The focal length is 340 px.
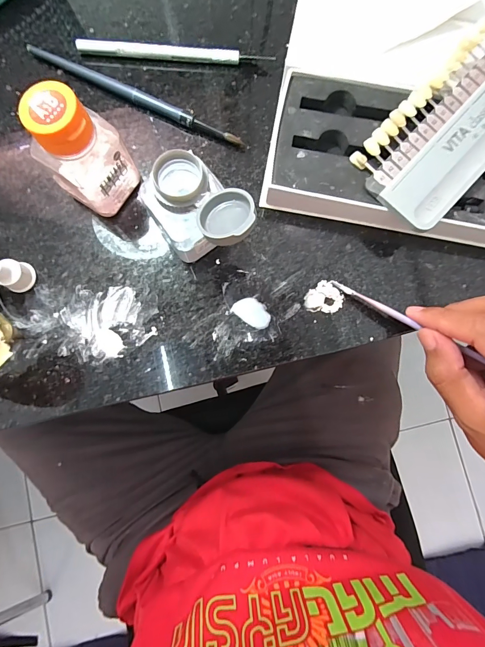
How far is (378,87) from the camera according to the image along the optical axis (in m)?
0.221

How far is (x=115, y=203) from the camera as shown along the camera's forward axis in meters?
0.225

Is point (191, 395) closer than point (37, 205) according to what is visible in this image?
No

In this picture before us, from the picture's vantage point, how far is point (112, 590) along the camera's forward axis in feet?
1.332

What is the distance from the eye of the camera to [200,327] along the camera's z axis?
0.227 m

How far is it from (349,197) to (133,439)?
1.556 ft

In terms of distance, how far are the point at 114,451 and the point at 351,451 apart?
0.349 m

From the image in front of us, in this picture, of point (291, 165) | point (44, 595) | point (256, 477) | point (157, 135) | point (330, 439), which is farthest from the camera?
point (44, 595)

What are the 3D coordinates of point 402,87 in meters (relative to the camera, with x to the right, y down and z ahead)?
(0.103, -0.151, 0.216)

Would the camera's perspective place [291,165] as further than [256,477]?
No

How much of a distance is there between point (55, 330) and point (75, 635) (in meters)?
1.130

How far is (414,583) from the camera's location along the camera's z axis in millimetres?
279

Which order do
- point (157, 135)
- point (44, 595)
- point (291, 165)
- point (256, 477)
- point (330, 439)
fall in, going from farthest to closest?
point (44, 595), point (330, 439), point (256, 477), point (157, 135), point (291, 165)

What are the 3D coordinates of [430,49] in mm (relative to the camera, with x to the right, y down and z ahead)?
(123, -179, 221)

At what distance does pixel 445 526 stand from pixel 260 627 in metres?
0.913

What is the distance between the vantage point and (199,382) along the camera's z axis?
0.223 m

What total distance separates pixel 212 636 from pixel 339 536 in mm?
156

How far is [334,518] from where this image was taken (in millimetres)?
356

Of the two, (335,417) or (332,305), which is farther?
(335,417)

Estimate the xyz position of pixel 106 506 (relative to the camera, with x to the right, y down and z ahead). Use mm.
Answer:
(-176, 236, 436)

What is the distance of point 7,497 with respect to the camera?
96.5cm

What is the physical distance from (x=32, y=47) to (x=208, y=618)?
1.449 ft

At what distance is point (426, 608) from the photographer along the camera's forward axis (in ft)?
0.815
